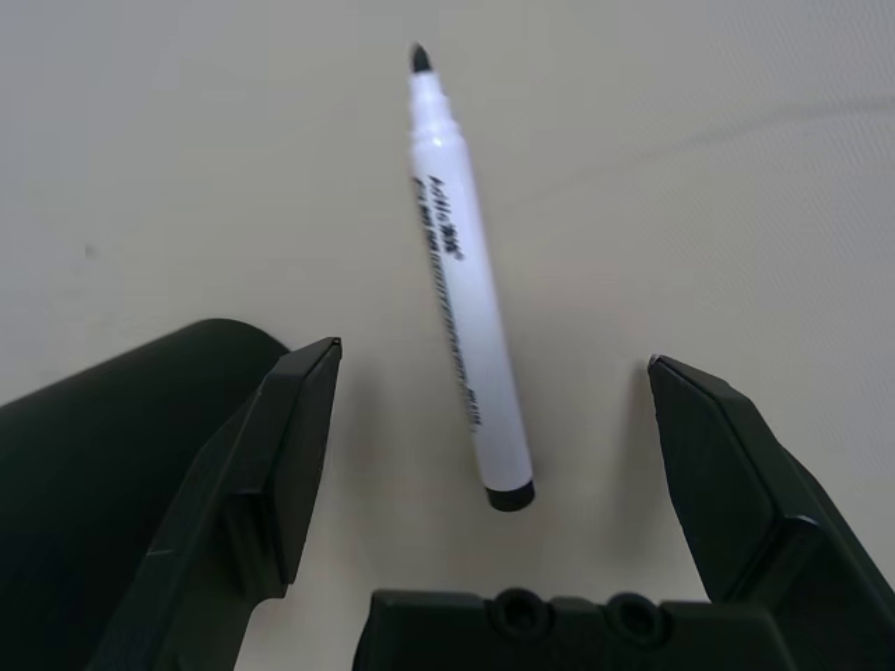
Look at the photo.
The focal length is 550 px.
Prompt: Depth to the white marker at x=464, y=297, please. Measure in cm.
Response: 13.4cm

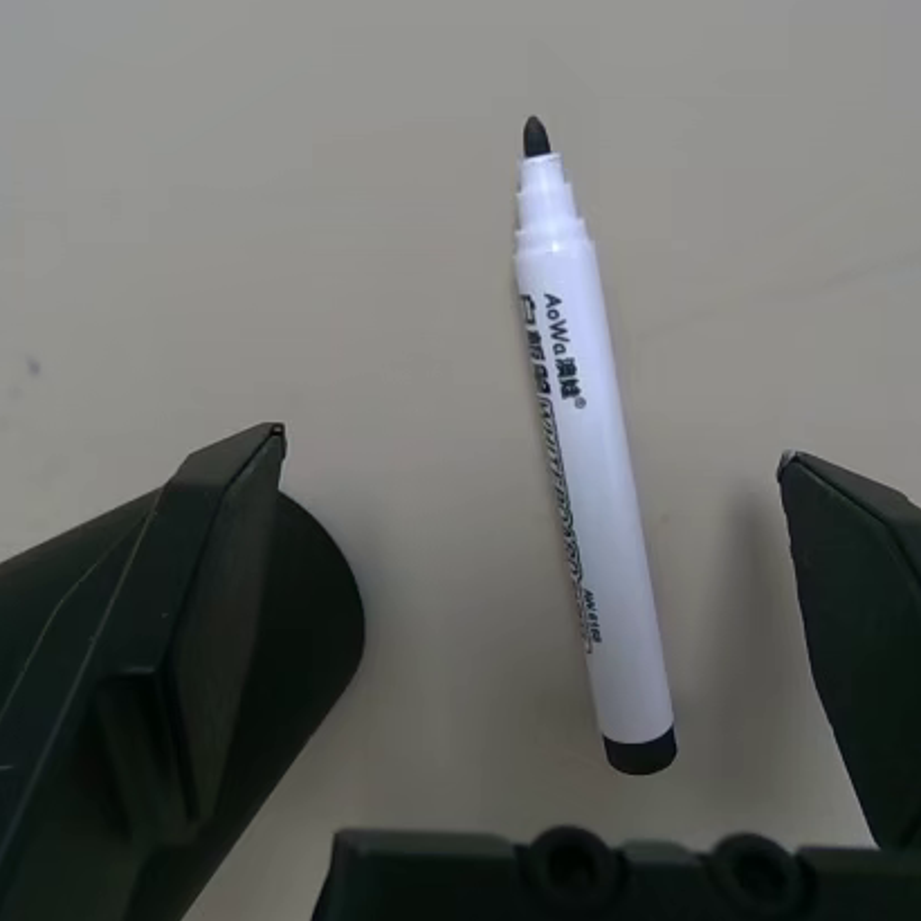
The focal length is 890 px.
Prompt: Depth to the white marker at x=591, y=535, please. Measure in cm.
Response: 15.7cm

